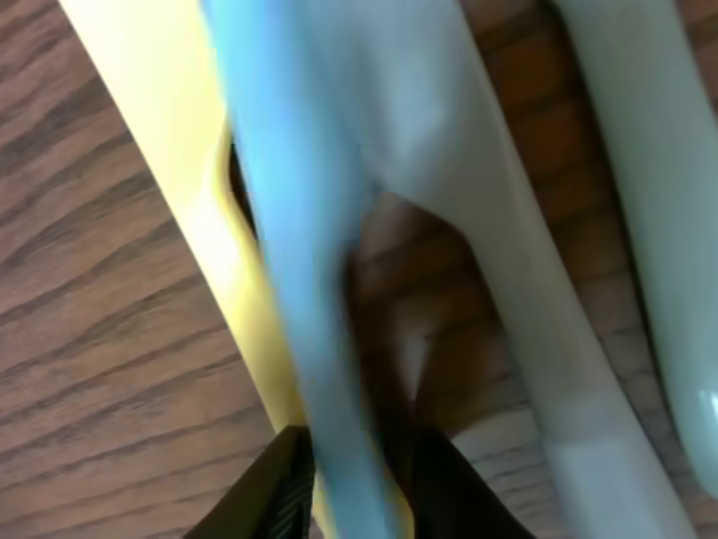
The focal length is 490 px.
Query: Going by depth from the camera, is the surface at 24,301 the nearer one relative to the surface at 515,216? Reply YES or NO.
Result: NO
Query: What is the distance between the camera and the surface at 68,502? In centimetres, please.
Result: 12.6 cm
Query: How distant is the surface at 452,436 from the light blue utensil handle at 293,225? In centimetres, please.
Result: 5.4 cm
Query: Straight-line distance, the surface at 498,246 to the surface at 24,301? In centimetres, please.
Result: 9.8 cm
